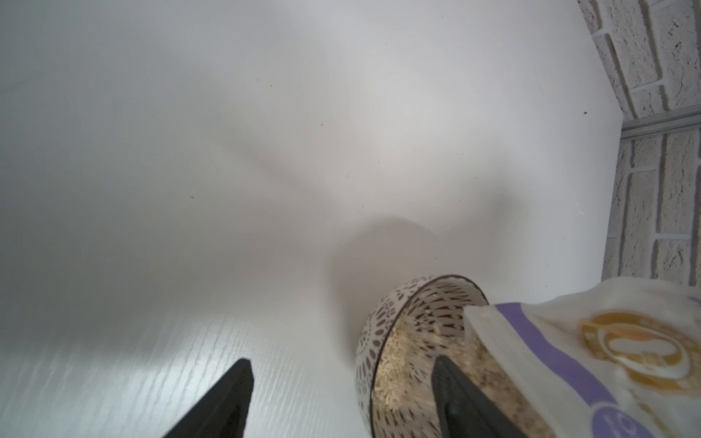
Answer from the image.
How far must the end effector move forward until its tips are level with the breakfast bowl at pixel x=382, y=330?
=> Approx. 2.9 cm
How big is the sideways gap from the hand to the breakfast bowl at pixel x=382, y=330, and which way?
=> Right by 1.9 cm
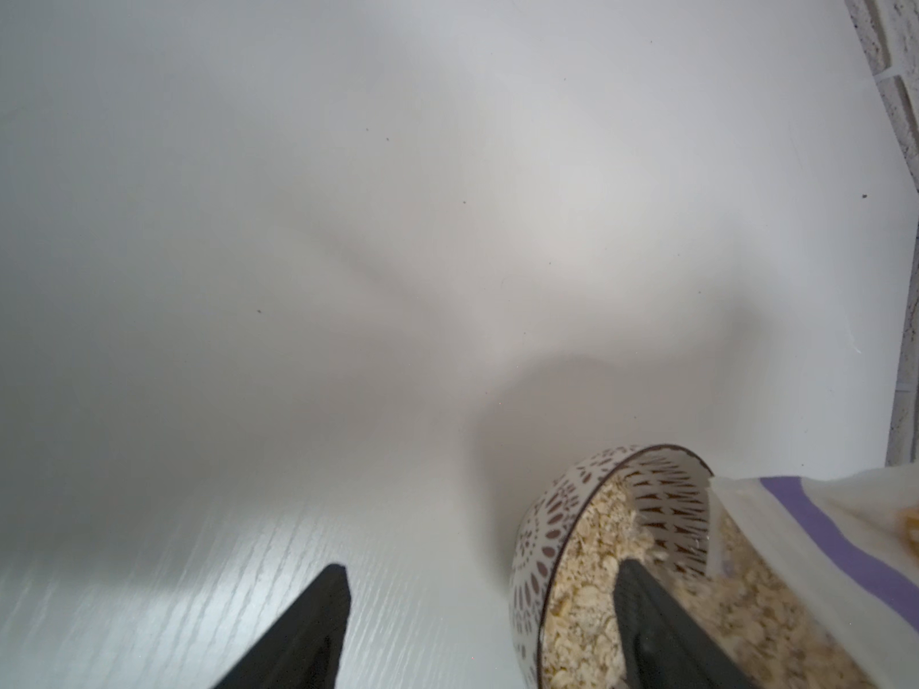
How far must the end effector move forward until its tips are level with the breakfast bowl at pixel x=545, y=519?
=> Approx. 3.3 cm
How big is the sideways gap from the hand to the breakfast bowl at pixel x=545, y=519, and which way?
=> Right by 2.0 cm
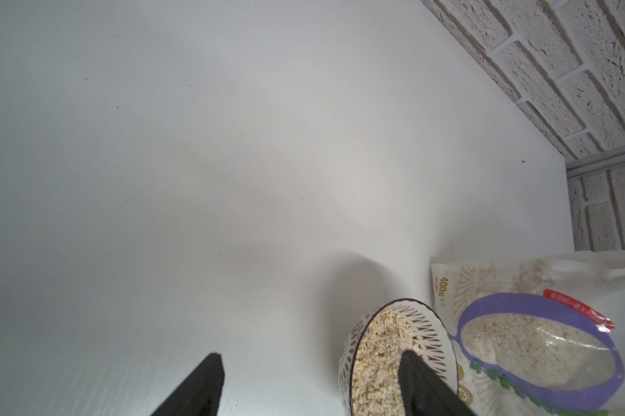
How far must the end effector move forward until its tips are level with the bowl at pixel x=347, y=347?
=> Approx. 5.9 cm
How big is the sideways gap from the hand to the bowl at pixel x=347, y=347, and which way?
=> Right by 2.4 cm
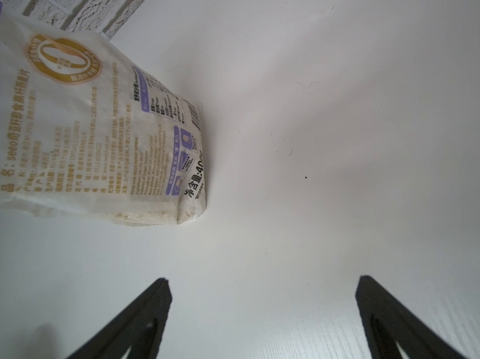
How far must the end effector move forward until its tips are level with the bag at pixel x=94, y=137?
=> Approx. 9.2 cm
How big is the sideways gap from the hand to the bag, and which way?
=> Left by 13.7 cm
